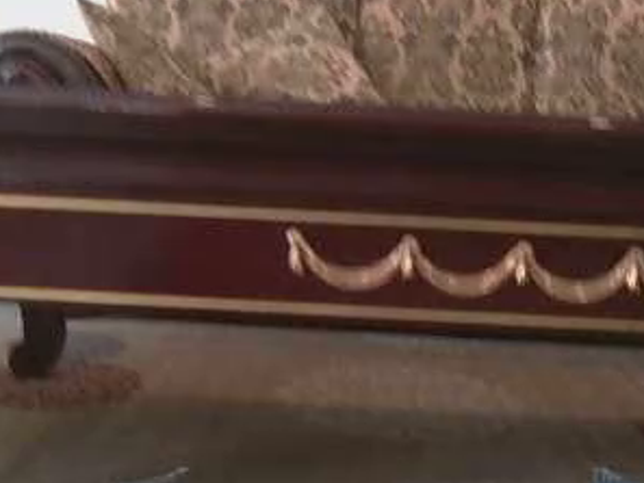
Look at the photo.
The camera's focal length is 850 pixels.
| the spot at pixel (233, 299)/the spot at pixel (343, 74) closer to camera | the spot at pixel (233, 299) |
| distance camera to the table at (536, 200) | 80.0 cm |
| the spot at pixel (465, 291) z-depth | 82.1 cm |
| distance between the table at (536, 200) and the spot at pixel (233, 299) | 30.7 cm |
